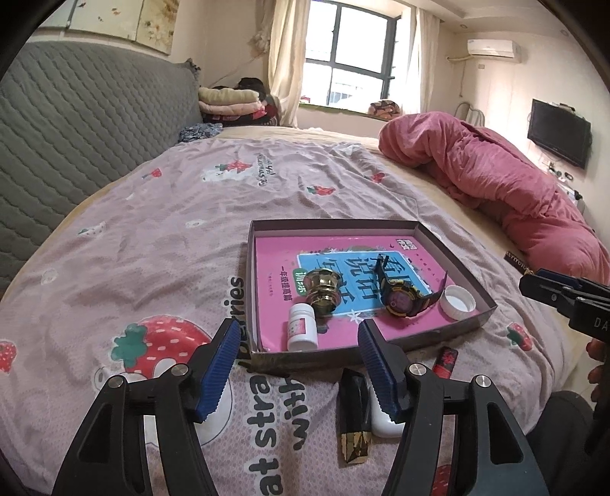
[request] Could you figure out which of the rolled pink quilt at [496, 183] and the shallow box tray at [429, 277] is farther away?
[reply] rolled pink quilt
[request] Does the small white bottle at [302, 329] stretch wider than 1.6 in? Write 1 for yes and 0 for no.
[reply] 0
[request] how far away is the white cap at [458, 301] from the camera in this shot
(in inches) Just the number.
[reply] 10.3
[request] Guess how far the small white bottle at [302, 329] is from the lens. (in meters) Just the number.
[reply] 0.198
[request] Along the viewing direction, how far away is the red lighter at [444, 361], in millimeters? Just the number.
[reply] 206
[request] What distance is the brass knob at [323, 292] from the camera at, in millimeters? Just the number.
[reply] 231
